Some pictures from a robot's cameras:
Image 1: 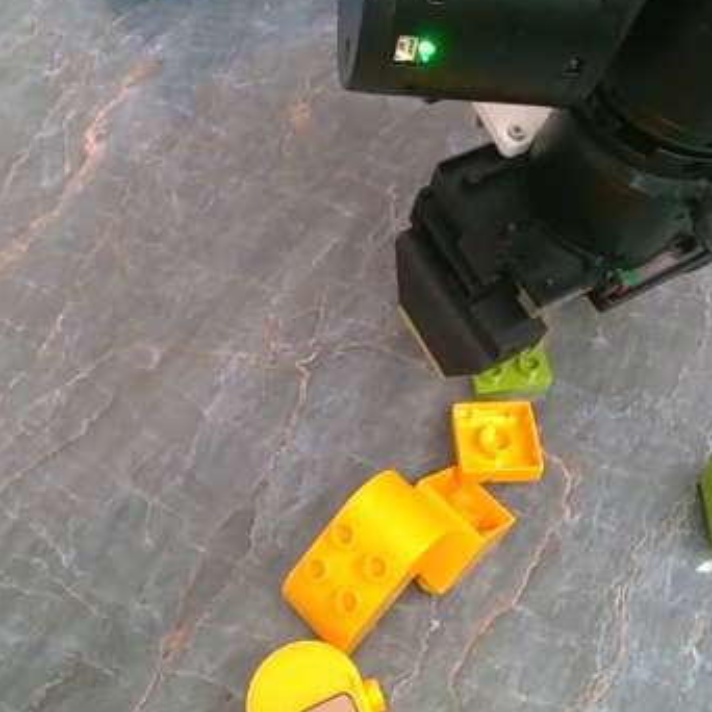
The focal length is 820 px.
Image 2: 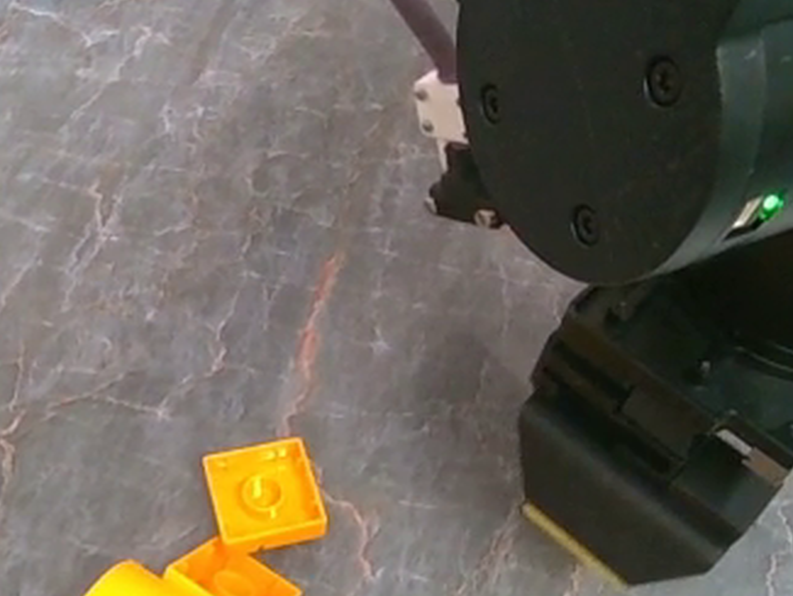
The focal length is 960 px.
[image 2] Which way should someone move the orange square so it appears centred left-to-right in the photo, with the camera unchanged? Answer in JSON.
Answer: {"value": "right"}
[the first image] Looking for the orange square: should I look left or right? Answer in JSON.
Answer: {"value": "right"}
